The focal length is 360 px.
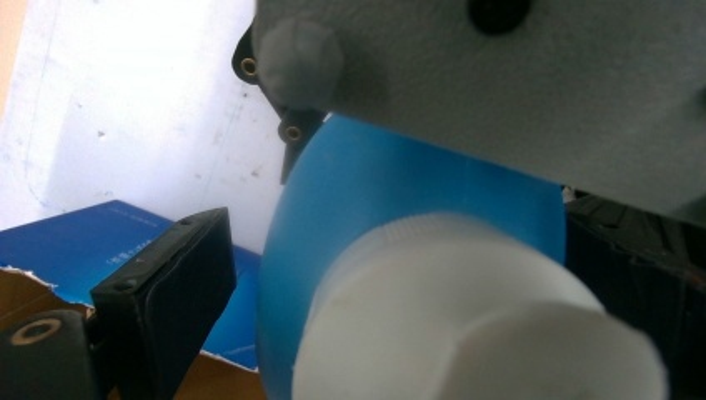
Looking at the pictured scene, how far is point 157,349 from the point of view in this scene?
0.215 feet

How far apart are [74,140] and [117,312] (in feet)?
1.271

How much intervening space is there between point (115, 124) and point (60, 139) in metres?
0.059

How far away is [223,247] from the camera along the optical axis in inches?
3.81

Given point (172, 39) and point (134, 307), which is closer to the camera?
point (134, 307)

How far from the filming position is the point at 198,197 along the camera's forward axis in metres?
0.369

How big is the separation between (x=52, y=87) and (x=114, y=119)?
0.063 metres

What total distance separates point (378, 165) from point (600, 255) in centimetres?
5.2

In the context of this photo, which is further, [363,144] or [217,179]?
[217,179]

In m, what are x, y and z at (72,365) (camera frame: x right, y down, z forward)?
(-0.040, 0.024, 0.052)

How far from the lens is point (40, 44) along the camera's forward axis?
337 mm

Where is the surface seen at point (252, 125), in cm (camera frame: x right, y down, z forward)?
(-9.9, -7.3, 35.4)

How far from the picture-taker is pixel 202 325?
0.277ft

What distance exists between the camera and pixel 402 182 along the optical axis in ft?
0.237

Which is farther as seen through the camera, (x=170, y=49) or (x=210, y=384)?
(x=170, y=49)

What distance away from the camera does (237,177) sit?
36.5cm

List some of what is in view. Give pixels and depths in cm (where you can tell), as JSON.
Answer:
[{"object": "bottle", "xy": [400, 190], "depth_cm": 7.2}, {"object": "white cap", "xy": [467, 325]}]

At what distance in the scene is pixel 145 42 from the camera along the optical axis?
338mm
